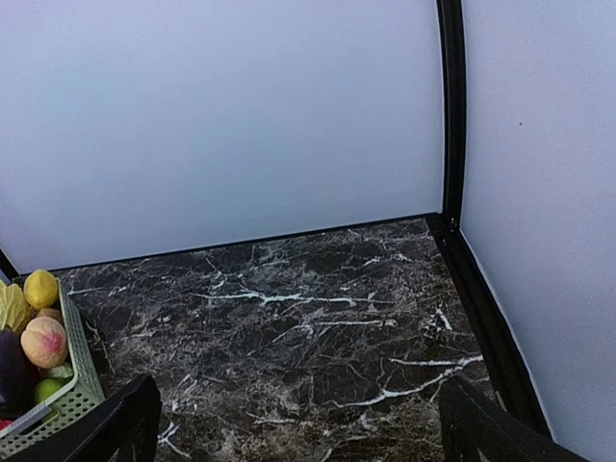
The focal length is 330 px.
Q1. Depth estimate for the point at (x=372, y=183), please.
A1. The distance from the camera to the point at (x=372, y=183) is 22.6 inches.

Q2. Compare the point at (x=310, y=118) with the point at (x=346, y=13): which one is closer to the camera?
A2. From the camera's viewpoint, the closer of the point at (x=310, y=118) and the point at (x=346, y=13) is the point at (x=346, y=13).

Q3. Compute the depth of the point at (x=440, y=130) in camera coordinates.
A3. The point at (x=440, y=130) is at a depth of 20.1 inches.

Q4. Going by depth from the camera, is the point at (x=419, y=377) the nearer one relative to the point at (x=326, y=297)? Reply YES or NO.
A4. YES

